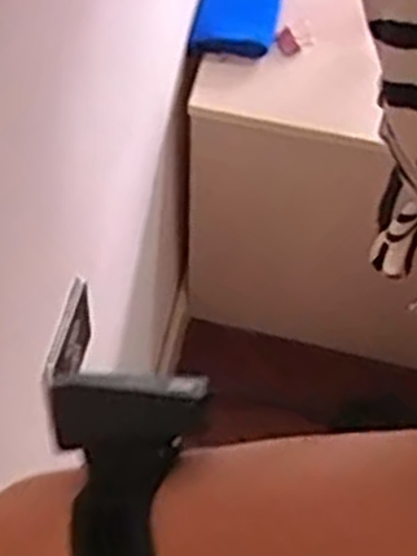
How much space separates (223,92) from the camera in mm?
1050

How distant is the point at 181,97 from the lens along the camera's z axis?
1052 millimetres

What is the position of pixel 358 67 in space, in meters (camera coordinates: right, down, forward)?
(0.162, -0.229, 1.054)

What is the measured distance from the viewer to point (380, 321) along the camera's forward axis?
1.39 metres

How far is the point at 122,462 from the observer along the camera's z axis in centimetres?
44.0

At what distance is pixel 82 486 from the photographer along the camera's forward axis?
17.00 inches

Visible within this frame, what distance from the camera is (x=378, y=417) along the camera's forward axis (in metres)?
1.43

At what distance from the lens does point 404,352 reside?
144.3 cm

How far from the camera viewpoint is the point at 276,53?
1066 millimetres

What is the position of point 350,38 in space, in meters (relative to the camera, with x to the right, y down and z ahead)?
(0.156, -0.266, 1.068)

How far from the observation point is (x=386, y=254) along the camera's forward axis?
0.71 metres

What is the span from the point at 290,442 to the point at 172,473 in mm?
53

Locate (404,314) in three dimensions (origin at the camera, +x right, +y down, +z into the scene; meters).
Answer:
(0.263, 0.048, 1.341)
